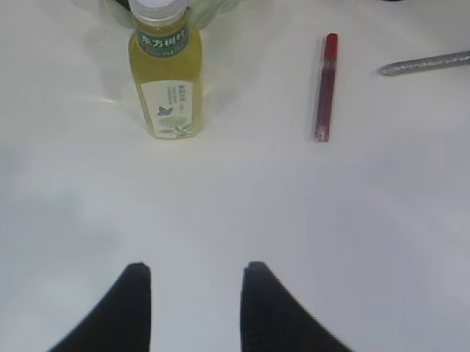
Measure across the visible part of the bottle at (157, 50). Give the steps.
True span ≈ 5.9 cm
Opposite edges: (129, 51), (201, 50)
Apparent span = √((201 − 129)² + (51 − 50)²) = 72 px
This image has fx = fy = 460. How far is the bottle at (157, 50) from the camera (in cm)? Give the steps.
Distance from the camera = focal length × true span ÷ apparent span = 460 × 5.9 ÷ 72 = 37.7 cm
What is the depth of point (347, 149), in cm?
48.7
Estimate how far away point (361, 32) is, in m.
0.53
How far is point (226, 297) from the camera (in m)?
0.44
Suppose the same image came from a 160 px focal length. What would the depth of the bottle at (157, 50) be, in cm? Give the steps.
Distance from the camera = focal length × true span ÷ apparent span = 160 × 5.9 ÷ 72 = 13.1 cm
